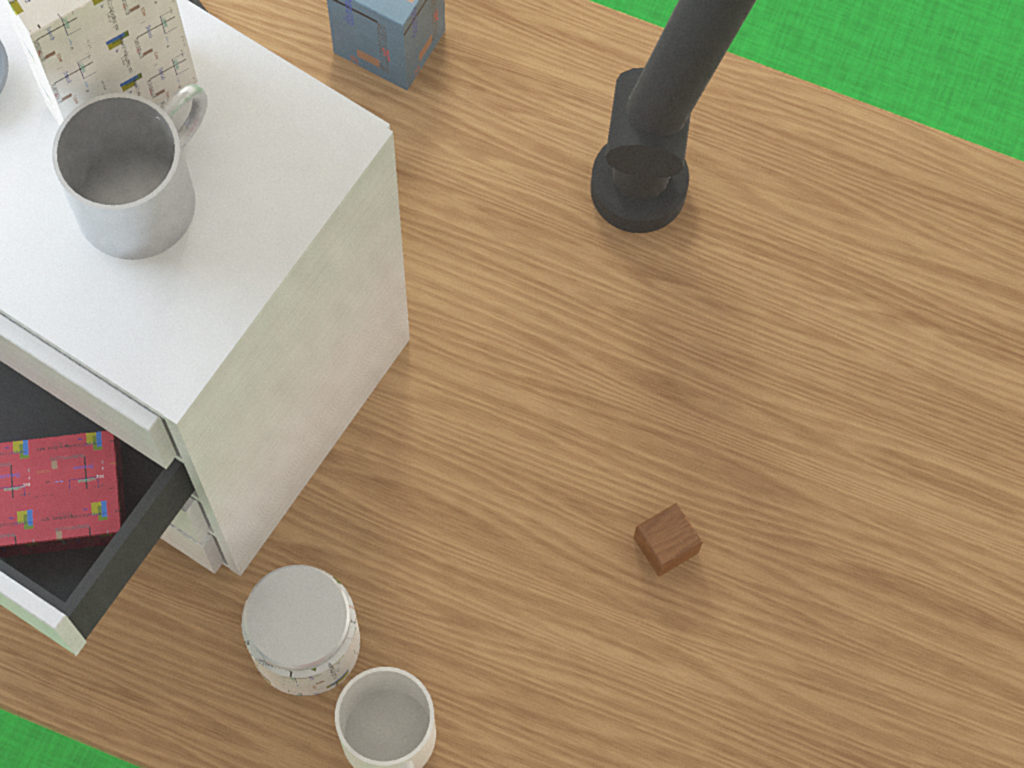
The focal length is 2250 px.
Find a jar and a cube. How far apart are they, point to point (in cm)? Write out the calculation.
Jar: at (301, 630), depth: about 171.7 cm
Cube: at (667, 539), depth: about 181.0 cm
Gap in the image plane: about 29.2 cm
Depth gap = 181.0 - 171.7 = 9.3 cm
Total distance = sqrt(gap in the image plane^2 + depth gap^2) = sqrt(29.2^2 + 9.3^2) = 30.6 cm
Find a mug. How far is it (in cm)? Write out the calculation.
Pixel: (128, 167)
Opposite edges: (114, 256), (133, 95)
Size in pixels = sqrt((133 - 114)^2 + (256 - 95)^2) = 162 px
Real size: about 10.8 cm
Depth = focal length * real size / size in pixels = 2250 * 10.8 / 162 = 150.0 cm
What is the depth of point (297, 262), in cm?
147.9
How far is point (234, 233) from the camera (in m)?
1.483
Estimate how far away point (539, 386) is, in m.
1.890
